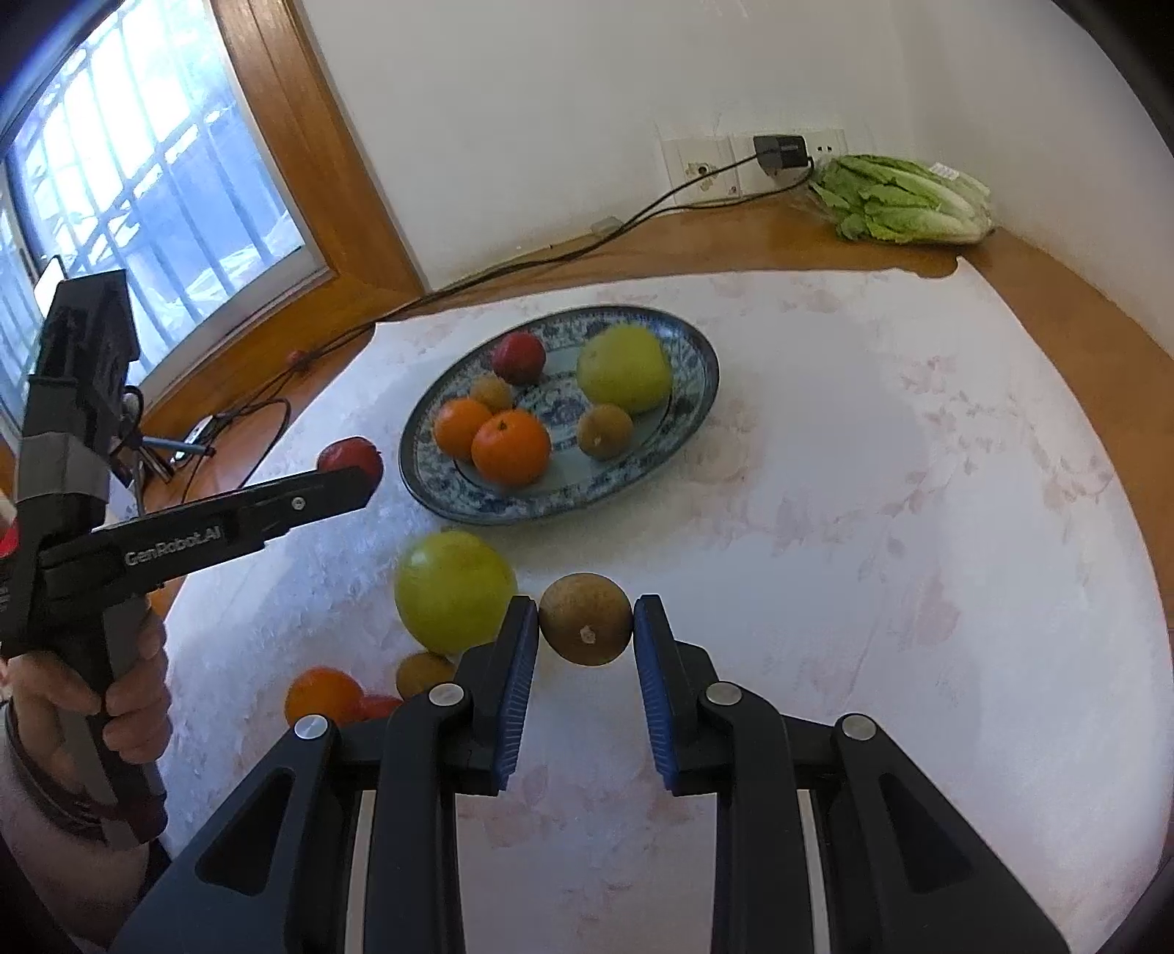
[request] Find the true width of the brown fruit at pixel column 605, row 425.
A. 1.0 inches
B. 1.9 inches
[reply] A
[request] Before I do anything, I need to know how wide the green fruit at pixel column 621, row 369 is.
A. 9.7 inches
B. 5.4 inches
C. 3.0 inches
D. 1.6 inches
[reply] D
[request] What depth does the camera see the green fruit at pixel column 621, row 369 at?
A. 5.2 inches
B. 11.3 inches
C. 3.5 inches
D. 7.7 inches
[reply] D
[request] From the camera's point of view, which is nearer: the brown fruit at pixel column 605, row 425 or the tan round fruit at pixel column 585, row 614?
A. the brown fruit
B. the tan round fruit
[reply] B
